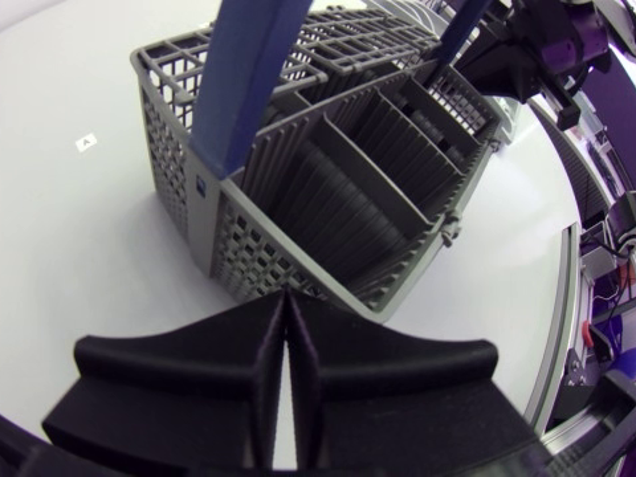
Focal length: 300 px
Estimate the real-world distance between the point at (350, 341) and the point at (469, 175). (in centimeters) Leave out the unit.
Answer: 13.6
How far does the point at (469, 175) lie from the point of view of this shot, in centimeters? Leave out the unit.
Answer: 15.2
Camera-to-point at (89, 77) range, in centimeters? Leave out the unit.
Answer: 20.7
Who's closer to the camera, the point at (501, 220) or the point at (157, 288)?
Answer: point at (157, 288)
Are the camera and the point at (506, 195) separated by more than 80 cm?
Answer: nope
